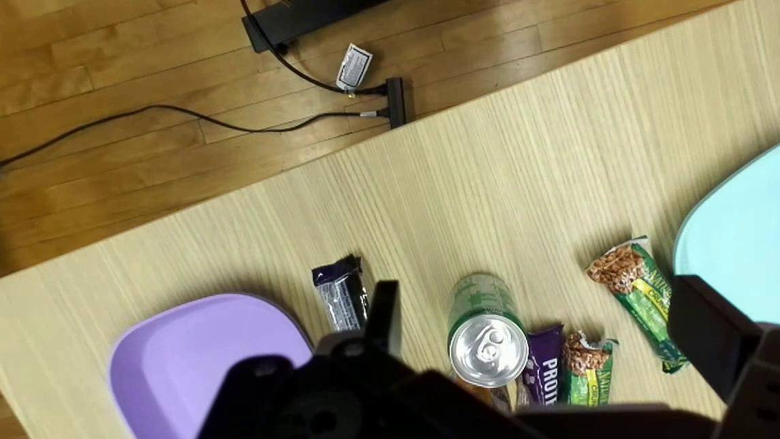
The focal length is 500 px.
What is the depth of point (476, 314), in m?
0.341
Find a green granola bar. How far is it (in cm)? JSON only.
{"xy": [624, 269], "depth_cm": 41.2}
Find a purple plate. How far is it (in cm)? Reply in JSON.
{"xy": [179, 350], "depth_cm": 45.7}
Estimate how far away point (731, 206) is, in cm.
41.9
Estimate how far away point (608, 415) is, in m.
0.092
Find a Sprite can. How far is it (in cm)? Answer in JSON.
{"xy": [487, 334], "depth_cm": 34.1}
